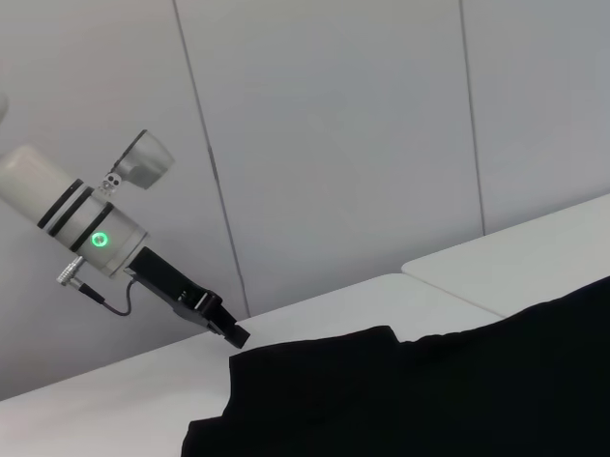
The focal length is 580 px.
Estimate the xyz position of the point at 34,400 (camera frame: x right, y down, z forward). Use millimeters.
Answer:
(-302, 193, 665)

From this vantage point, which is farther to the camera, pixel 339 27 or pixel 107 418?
pixel 339 27

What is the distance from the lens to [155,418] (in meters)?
0.572

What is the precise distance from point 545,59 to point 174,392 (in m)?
0.727

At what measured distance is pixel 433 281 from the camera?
0.776m

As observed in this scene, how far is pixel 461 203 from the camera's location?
0.923 meters

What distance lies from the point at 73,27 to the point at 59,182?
28.0 centimetres

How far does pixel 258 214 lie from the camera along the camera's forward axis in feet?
2.686

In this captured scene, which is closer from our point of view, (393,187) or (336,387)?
(336,387)

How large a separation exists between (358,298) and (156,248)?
0.909 ft

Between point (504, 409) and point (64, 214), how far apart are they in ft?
1.287

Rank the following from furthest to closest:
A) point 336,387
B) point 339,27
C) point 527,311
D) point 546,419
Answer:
point 339,27 > point 527,311 > point 336,387 > point 546,419

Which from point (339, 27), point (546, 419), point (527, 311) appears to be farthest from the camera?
point (339, 27)

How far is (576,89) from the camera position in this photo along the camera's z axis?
3.085 ft

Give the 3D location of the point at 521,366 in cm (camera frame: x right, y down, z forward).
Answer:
(19.4, 12.4, 52.6)

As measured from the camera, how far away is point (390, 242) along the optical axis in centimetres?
89.8

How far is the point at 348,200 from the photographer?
85.8 cm

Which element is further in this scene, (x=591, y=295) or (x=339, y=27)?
(x=339, y=27)

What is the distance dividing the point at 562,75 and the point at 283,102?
18.02 inches

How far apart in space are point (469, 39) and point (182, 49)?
413 millimetres

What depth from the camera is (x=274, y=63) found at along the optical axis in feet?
2.537

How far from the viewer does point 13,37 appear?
0.671 meters

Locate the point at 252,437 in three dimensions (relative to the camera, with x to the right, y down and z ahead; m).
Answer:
(-0.044, 0.175, 0.493)
